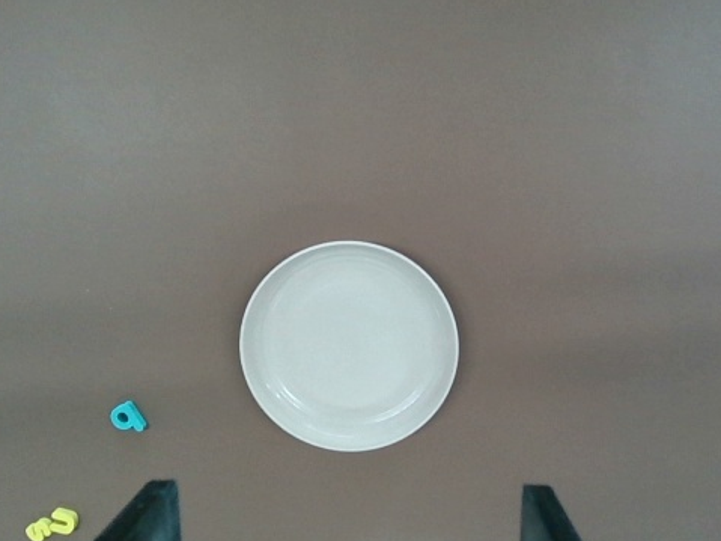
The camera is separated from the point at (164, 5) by fifty-one centimetres.
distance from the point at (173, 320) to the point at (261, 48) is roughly twenty-six centimetres
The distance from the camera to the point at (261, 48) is fifty-one centimetres.
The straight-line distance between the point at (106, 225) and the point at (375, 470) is thirty-five centimetres.
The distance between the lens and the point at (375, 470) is fifty-eight centimetres.
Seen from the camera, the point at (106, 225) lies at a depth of fifty-five centimetres.
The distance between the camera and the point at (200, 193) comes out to fifty-four centimetres.
